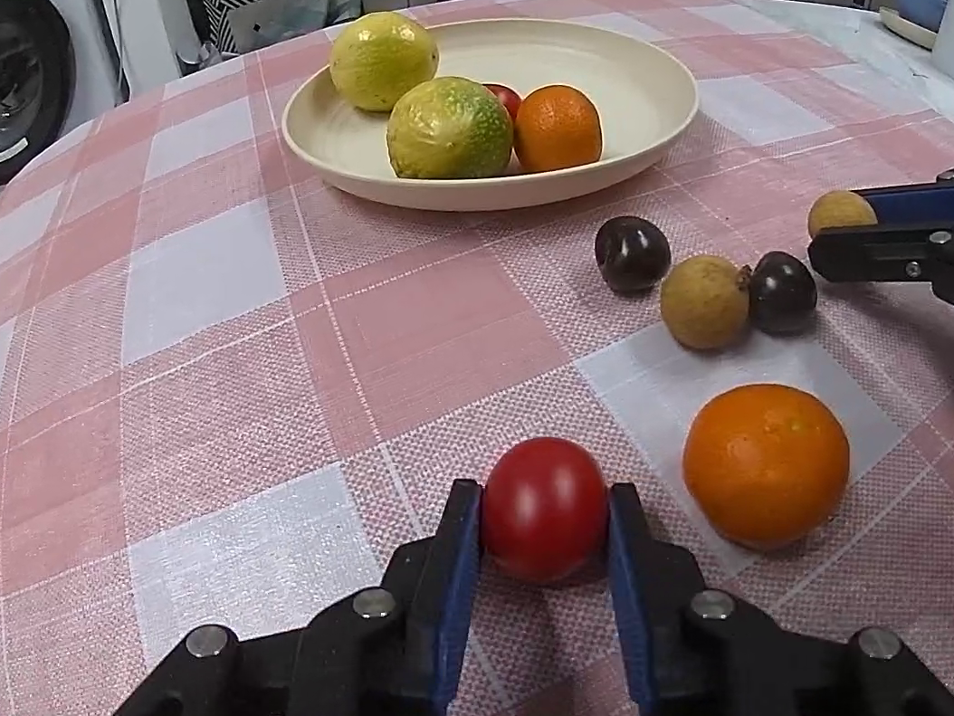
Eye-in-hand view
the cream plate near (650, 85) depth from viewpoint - 27 centimeters
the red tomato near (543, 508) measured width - 3 centimeters
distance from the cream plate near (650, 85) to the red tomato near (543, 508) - 24 centimeters
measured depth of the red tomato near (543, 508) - 11 centimeters
